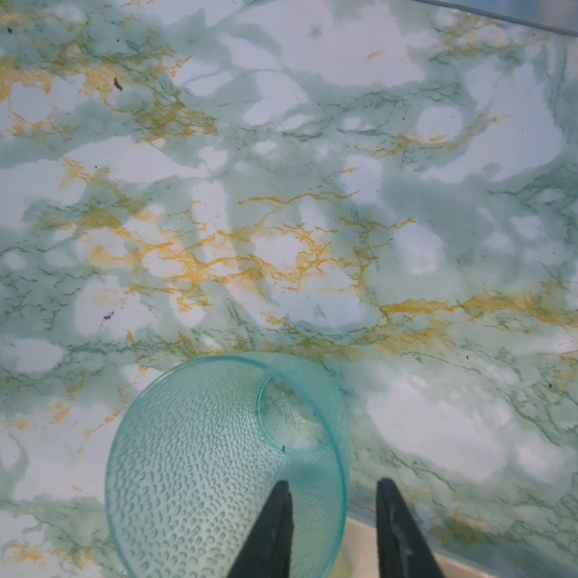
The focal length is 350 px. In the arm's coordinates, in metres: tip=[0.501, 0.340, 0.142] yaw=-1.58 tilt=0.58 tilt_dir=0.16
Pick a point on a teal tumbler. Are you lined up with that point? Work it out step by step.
Teal tumbler: at (178, 527)
Going straight down, the gripper lands at: (349, 408)
Error right in the image ≈ -0.060 m
Error up in the image ≈ -0.025 m
Image right, in the arm's axes = (cos(yaw), sin(yaw)) = (cos(-1.58), sin(-1.58)) = (-0.009, -1.000)
Image up, in the arm's axes = (-sin(yaw), cos(yaw)) = (1.000, -0.009)
Move = error right * image right + error up * image up = -0.060 * (-0.009, -1.000) + (-0.025) * (1.000, -0.009) = (-0.024, 0.060) m
Target = tip + move = (0.501, 0.340) + (-0.024, 0.060) = (0.477, 0.400) m
Length of the move = sqrt((-0.024)^2 + 0.060^2) = 0.065 m
Lined up (within 0.02 m)? 0.065 >= 0.02, so no
